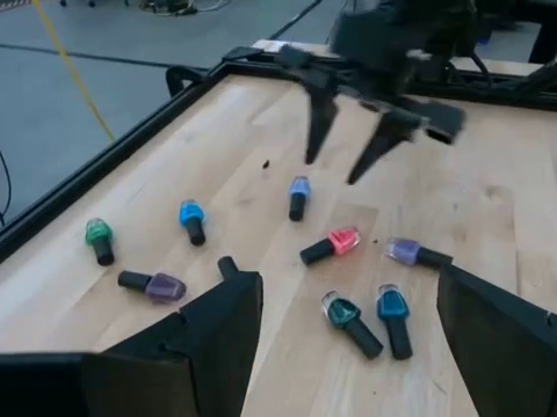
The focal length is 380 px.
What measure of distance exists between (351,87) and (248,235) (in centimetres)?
17.8

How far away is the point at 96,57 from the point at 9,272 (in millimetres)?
3477

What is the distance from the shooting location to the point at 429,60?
555 millimetres

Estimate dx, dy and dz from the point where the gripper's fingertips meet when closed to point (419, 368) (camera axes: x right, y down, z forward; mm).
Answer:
(86, 101, 164)

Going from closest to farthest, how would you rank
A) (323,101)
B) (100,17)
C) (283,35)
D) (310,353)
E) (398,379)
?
(398,379) < (310,353) < (323,101) < (283,35) < (100,17)

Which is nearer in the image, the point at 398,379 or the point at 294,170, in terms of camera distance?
the point at 398,379

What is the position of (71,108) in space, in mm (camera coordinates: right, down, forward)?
(-1387, -676, 2665)

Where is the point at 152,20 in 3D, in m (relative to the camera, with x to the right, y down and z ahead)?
(-1.285, -1.941, 4.002)

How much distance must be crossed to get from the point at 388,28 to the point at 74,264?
0.360m

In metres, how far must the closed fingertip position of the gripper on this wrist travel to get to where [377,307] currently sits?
0.214

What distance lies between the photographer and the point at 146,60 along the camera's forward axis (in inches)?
124.72

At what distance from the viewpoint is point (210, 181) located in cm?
47.2

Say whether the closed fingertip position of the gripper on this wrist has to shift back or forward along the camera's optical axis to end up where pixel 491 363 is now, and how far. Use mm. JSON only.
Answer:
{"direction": "back", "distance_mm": 33}

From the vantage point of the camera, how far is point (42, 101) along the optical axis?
2779mm

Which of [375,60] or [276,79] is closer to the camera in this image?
[375,60]

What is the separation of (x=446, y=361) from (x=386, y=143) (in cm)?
19.0

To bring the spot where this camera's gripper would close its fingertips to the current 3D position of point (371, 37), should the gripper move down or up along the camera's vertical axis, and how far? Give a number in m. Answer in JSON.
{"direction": "up", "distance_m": 0.146}

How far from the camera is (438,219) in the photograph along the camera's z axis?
382mm

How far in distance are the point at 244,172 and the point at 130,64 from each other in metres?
3.136

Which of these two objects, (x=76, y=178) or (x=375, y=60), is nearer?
(x=375, y=60)

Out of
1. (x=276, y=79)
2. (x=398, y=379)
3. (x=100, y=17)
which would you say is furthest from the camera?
(x=100, y=17)

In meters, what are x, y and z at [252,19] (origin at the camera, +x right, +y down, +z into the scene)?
(-0.250, -1.872, 3.752)

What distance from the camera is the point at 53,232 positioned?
0.431 metres

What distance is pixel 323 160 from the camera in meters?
0.480

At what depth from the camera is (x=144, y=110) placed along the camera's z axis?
2.542 metres

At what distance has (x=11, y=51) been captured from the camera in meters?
3.631

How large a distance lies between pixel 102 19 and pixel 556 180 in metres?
4.776
